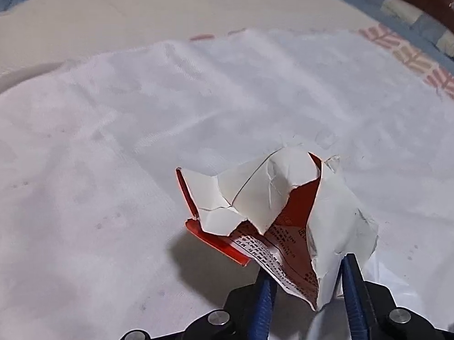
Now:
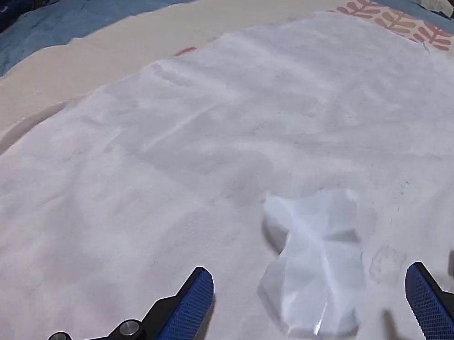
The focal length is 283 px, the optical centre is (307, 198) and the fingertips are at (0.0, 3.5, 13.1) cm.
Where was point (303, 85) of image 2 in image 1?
[320, 110]
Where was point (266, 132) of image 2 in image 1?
[277, 157]
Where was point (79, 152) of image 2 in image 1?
[62, 130]
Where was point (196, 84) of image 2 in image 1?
[209, 79]
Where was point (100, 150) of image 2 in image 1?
[88, 134]
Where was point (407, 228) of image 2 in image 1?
[410, 298]
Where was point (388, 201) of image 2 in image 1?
[395, 264]
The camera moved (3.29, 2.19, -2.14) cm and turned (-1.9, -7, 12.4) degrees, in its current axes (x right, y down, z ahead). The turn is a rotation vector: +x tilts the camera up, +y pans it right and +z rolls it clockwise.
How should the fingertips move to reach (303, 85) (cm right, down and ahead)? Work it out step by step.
Match in image 1: (320, 110)
Lens distortion: small
Without the rotation = (320, 110) rotated by (1.9, 7, -12.4) degrees = (334, 94)
Parallax in x = 334 - 303 = 31 px
Pixels from centre = 334 - 307 = 27 px
Depth = (focal length * move right - pixels from centre * move ahead) / parallax = (283 * 3.29 - 27 * (-2.14)) / 31 = (931.07 - (-57.78)) / 31 = 988.85 / 31 = 31.9 cm
Right of the camera: about -0.5 cm
Down from the camera: about -13.5 cm
Offset = (right, down, depth) - fingertips = (-0.5, -13.5, 31.9) - (0.0, 3.5, 13.1) = (-0.5, -17.0, 18.8) cm
Would the fingertips close on that exact spot? no
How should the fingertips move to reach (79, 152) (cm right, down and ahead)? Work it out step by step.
Match in image 1: (62, 130)
Lens distortion: significant, but it mostly cancels in the depth
Without the rotation = (62, 130) rotated by (1.9, 7, -12.4) degrees = (107, 173)
Parallax in x = 107 - 79 = 28 px
Pixels from centre = 107 - 307 = -200 px
Depth = (focal length * move right - pixels from centre * move ahead) / parallax = (283 * 3.29 - (-200) * (-2.14)) / 28 = (931.07 - 428) / 28 = 503.07 / 28 = 18.0 cm
Right of the camera: about -19.4 cm
Down from the camera: about -3.9 cm
Offset = (right, down, depth) - fingertips = (-19.4, -3.9, 18.0) - (0.0, 3.5, 13.1) = (-19.4, -7.4, 4.9) cm
Would the fingertips close on that exact spot? no
